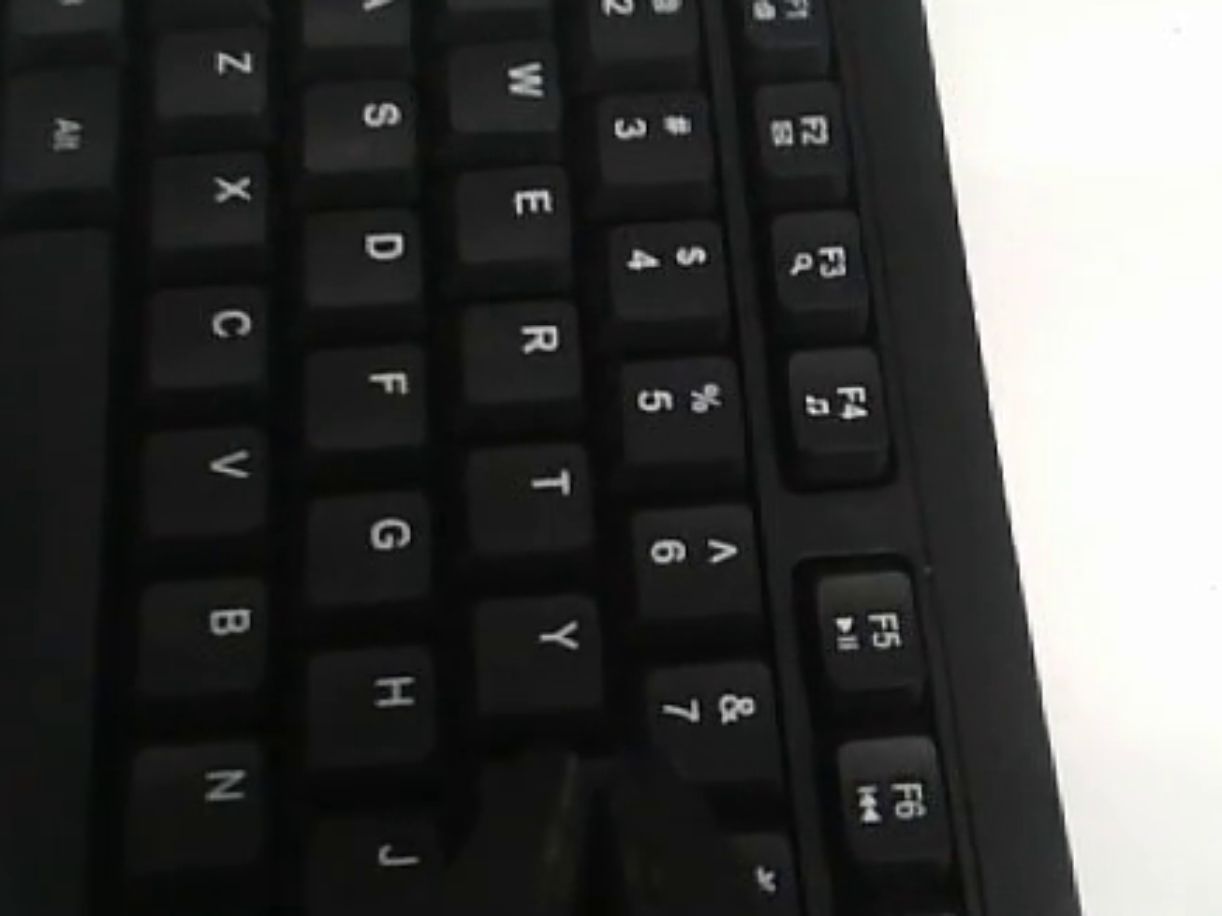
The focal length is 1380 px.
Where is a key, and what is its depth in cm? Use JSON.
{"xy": [838, 422], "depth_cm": 16.4}
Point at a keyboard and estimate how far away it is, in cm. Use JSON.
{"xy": [414, 344], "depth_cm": 17.0}
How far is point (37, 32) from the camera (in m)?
0.183
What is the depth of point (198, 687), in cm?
15.6
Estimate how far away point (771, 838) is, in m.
0.148
